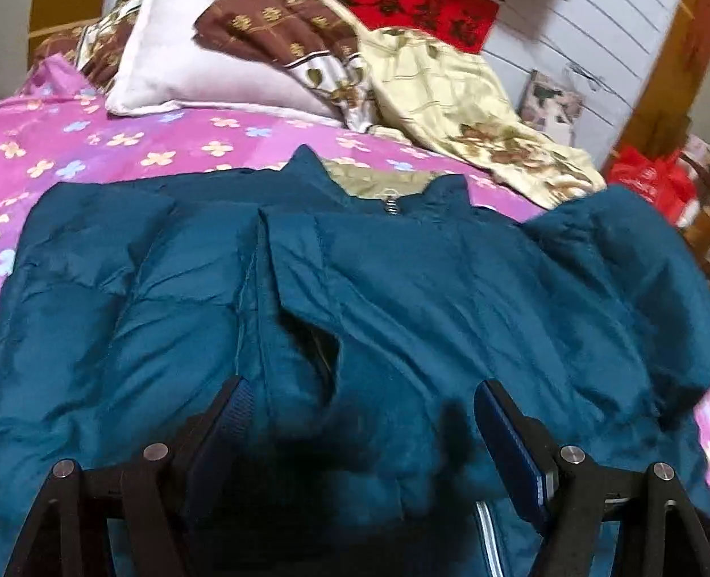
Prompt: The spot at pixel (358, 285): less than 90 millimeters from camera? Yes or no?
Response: no

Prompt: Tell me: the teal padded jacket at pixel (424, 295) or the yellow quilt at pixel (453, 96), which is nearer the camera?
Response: the teal padded jacket

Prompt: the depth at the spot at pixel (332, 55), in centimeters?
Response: ~50.1 centimeters

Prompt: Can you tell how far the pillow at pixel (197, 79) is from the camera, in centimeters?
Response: ~41.9 centimeters

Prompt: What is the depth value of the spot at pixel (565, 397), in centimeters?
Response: ~14.3 centimeters

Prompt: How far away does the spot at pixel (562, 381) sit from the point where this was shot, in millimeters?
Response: ~148 millimeters

